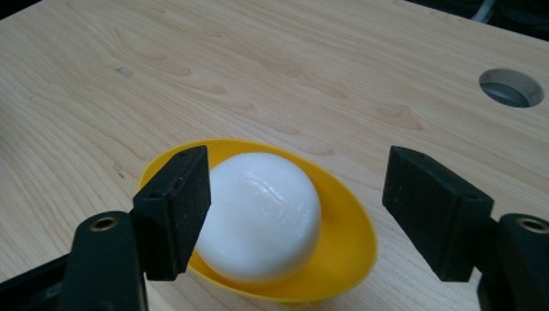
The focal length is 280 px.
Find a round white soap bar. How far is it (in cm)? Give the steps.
Location: (257, 242)
Edges: (249, 282), (273, 155)
Size in pixels = sqrt((273 - 249)^2 + (282 - 155)^2) = 129 px
True size: about 6.2 cm
Depth = focal length * true size / size in pixels = 280 * 6.2 / 129 = 13.5 cm
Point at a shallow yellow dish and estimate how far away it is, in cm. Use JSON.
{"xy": [339, 264], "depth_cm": 13.5}
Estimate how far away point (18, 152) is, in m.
0.245
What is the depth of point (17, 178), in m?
0.229
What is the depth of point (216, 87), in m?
0.272
